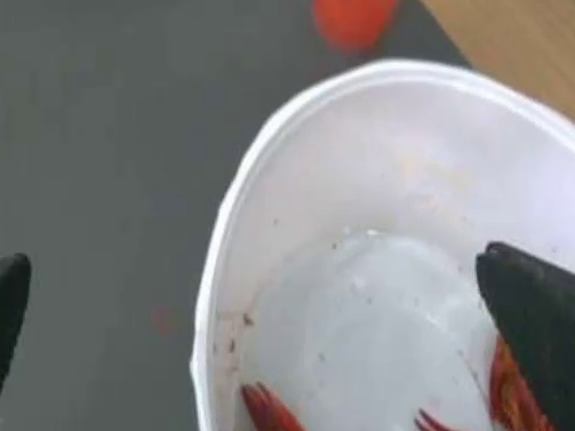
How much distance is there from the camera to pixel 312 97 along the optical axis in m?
0.261

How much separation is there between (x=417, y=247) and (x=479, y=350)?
0.055 metres

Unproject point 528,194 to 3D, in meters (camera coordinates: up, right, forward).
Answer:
(0.008, 0.126, 0.315)

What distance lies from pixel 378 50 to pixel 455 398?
0.193 m

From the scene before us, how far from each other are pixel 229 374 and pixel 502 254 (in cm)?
19.5

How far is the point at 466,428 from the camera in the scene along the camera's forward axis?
0.317 m

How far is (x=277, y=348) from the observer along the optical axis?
1.008 ft

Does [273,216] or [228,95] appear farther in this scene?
[228,95]

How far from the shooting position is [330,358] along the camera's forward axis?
315 millimetres

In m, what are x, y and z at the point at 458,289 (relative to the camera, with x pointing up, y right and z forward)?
(-0.034, 0.101, 0.349)

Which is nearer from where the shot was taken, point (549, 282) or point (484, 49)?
point (549, 282)

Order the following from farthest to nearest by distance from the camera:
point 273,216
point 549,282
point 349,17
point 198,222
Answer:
point 349,17 → point 198,222 → point 273,216 → point 549,282

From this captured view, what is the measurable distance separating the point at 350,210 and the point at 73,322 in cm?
16.3

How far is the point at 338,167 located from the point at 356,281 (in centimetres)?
6.0

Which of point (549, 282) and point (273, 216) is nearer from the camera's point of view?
point (549, 282)

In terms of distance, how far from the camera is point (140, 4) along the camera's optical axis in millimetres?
379

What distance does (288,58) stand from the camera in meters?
0.394

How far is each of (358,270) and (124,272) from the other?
0.137 meters

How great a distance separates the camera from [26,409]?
0.262 meters

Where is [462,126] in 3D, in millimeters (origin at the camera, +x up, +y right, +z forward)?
(35, 89, 303)

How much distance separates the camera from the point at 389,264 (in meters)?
0.344

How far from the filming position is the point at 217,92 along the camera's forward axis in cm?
36.7

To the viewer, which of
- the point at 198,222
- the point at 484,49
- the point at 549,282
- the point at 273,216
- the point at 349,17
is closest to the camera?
the point at 549,282
